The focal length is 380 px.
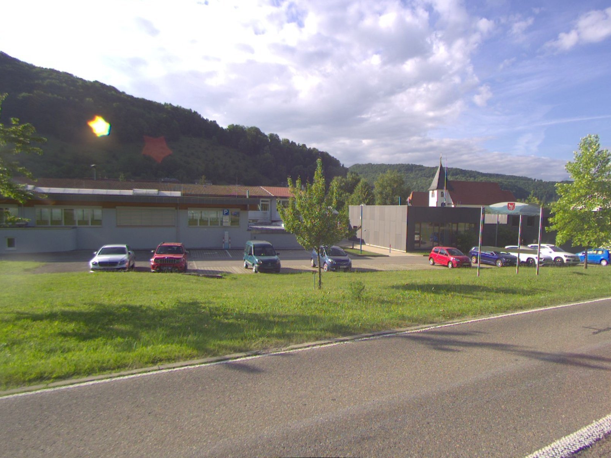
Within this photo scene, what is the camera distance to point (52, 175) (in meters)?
54.6

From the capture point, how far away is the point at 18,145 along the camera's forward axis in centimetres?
982

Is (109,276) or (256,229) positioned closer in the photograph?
(109,276)

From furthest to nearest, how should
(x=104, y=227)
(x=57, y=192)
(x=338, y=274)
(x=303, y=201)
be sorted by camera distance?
(x=104, y=227)
(x=57, y=192)
(x=338, y=274)
(x=303, y=201)

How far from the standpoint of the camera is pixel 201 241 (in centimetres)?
3664

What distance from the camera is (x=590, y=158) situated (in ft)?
72.5

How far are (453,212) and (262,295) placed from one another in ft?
125

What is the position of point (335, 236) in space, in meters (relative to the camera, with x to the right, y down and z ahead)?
(1.04, 0.24, 13.19)

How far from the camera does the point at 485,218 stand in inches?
1922

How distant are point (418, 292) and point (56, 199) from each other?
33078 mm

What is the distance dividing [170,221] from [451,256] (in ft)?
81.7

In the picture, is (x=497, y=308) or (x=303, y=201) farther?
(x=303, y=201)

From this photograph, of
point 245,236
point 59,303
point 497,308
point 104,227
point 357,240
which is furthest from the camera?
point 357,240

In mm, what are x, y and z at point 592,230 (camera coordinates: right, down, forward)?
(16909, 76, 21552)

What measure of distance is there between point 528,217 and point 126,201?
164ft

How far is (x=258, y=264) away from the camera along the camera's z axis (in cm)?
2259

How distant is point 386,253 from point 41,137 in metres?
30.4

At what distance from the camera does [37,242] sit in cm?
3096

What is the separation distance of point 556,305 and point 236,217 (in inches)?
1465

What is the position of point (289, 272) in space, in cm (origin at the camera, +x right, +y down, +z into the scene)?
(-92, 241, 2170)

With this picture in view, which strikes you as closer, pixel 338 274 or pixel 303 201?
pixel 303 201

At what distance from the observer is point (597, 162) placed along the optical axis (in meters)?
22.5

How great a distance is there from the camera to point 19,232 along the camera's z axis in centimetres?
3045
